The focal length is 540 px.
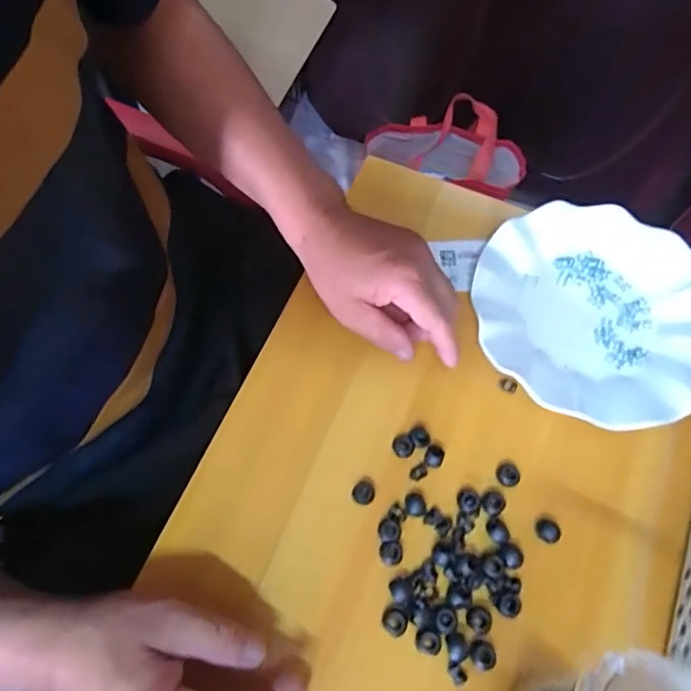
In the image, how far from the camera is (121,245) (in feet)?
1.002

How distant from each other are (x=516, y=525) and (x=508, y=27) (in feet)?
2.323

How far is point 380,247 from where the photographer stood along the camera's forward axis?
0.375 meters

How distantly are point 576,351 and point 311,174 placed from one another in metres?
0.246

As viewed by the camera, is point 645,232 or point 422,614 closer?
point 422,614

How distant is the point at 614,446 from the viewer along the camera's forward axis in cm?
40.4

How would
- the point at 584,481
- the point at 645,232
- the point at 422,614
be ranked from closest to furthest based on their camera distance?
the point at 422,614 < the point at 584,481 < the point at 645,232

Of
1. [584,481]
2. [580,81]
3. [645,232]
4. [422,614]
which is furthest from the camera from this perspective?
[580,81]

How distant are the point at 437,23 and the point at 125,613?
845 mm

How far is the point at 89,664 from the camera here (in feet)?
0.949

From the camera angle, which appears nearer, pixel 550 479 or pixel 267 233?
pixel 550 479

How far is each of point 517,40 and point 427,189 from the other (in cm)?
45.2

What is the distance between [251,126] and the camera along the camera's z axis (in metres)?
0.363

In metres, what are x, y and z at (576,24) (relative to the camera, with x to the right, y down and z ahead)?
(0.316, -0.443, 0.743)

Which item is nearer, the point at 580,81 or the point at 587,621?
the point at 587,621

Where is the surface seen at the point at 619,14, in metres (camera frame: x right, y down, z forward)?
(0.358, -0.437, 0.714)

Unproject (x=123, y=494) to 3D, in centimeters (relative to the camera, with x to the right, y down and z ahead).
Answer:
(-17.0, 11.2, 41.2)

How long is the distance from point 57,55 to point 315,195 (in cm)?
19.8

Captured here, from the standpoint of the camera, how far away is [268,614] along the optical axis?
35.4 centimetres

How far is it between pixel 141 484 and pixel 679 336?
1.402 feet

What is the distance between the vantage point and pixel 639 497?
39.6cm

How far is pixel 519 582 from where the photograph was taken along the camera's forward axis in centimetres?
37.2

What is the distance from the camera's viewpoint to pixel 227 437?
397 millimetres
